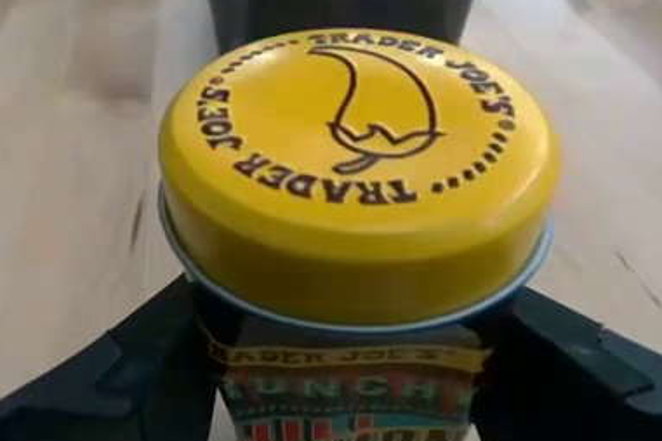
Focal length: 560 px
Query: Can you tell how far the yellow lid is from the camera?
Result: approx. 6.1 centimeters
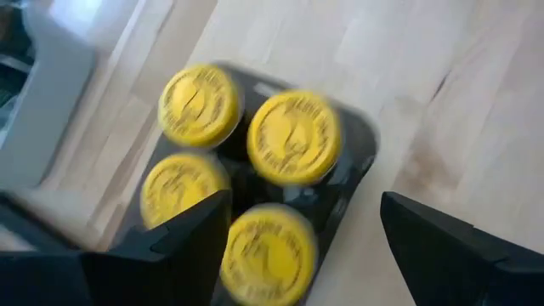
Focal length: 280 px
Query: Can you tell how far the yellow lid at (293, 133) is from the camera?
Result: approx. 14.3 centimeters
